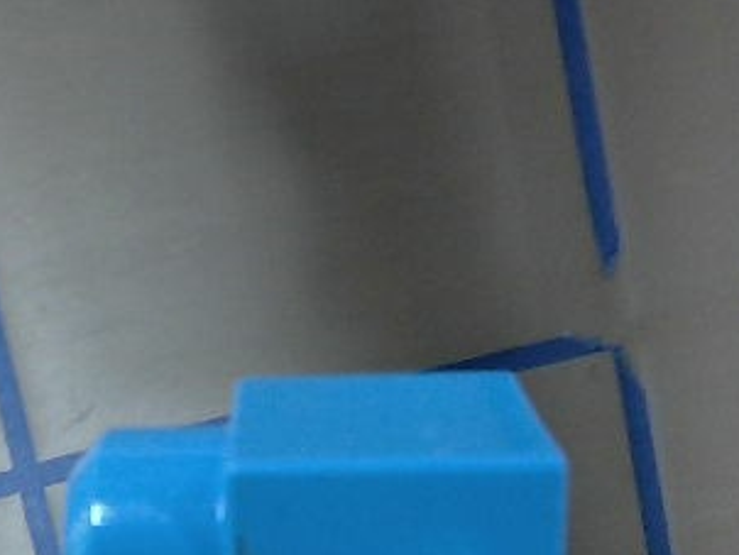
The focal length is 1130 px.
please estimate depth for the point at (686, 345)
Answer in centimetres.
Roughly 46.7 cm

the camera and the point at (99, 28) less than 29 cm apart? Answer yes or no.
No

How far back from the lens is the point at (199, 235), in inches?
Roughly 17.0 in

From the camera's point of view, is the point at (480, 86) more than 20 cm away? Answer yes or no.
Yes

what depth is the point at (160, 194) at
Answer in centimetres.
Roughly 42.6 cm

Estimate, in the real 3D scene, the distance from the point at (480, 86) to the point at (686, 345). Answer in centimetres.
Roughly 13.2 cm

